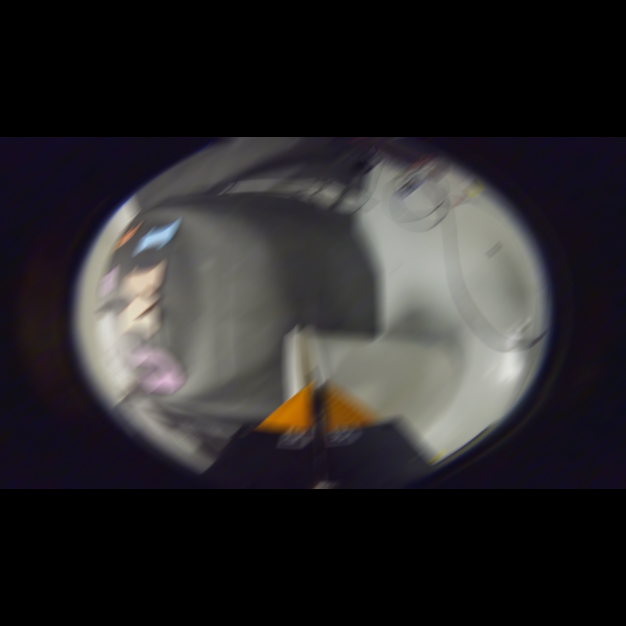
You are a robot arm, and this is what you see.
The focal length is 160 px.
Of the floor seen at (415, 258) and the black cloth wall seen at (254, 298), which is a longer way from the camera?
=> black cloth wall
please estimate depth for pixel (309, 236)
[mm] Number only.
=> 480
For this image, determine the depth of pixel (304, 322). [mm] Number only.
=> 513
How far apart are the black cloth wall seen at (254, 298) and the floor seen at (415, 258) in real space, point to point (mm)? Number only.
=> 492
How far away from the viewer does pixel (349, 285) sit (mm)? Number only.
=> 526
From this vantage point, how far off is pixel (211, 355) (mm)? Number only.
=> 473
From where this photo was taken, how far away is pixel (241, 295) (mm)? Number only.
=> 466
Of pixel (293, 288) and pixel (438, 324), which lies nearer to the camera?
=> pixel (438, 324)
